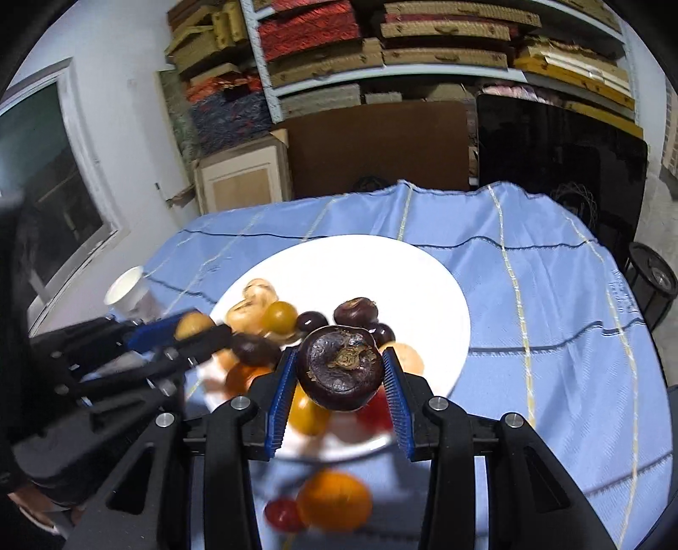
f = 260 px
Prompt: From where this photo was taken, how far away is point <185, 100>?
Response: ~107.7cm.

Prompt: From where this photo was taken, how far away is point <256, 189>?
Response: ~122.4cm.

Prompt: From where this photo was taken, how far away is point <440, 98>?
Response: ~86.7cm.

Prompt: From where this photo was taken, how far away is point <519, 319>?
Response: ~22.0cm.

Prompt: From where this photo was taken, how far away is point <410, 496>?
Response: ~13.5cm.

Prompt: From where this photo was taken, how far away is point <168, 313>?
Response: ~33.7cm.

